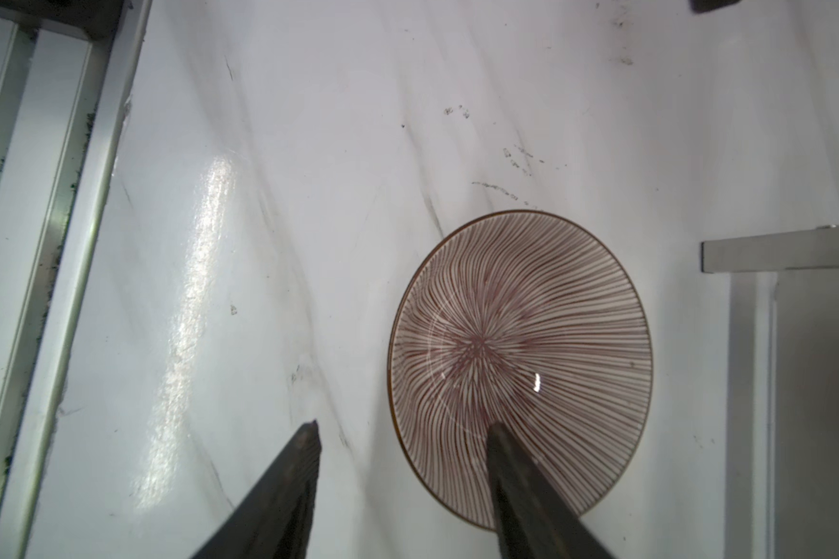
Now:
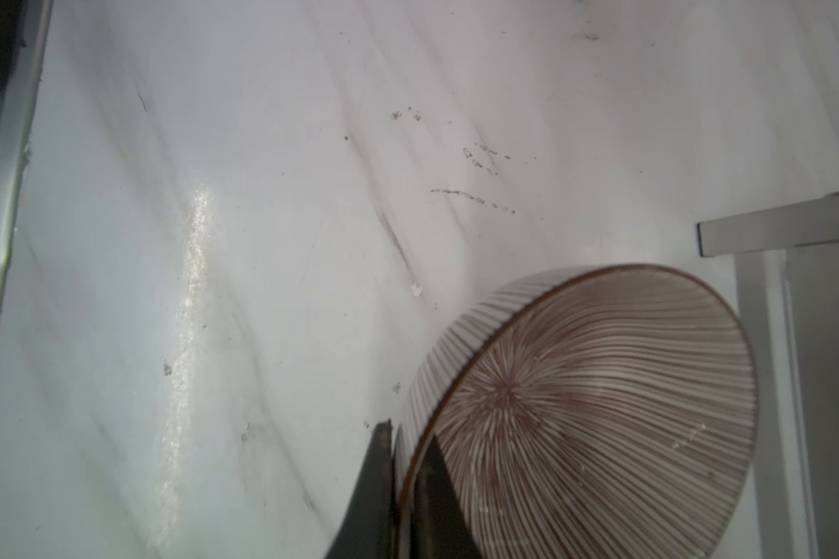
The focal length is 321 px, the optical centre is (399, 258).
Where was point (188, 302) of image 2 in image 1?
[255, 253]
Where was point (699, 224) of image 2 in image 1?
[703, 243]
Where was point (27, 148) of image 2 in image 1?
[128, 100]
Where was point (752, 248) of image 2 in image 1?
[748, 268]
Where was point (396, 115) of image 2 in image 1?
[448, 111]
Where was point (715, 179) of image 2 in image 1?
[721, 204]
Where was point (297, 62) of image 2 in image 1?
[366, 53]
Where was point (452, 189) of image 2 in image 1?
[490, 184]
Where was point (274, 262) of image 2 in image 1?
[332, 228]
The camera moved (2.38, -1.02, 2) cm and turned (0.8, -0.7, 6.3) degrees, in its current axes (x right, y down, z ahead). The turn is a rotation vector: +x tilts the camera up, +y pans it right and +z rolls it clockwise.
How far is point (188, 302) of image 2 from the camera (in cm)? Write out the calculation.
In image 1: (255, 253)
Lens distortion: small
Corrected for the turn = (255, 253) rotated by (-0.8, 0.7, -6.3) degrees = (260, 273)
Parallax in x = 260 - 188 = 72 px
Pixels from centre = 260 - 399 = -139 px
Depth = (focal length × move right - pixels from centre × move ahead) / parallax = (321 × 2.38 - (-139) × 2) / 72 = (763.98 - (-278)) / 72 = 1041.98 / 72 = 14.5 cm
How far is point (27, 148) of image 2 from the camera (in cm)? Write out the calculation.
In image 1: (128, 100)
Lens distortion: small, but non-square pixels can throw off triangulation
Estimated depth ≈ 13.8 cm
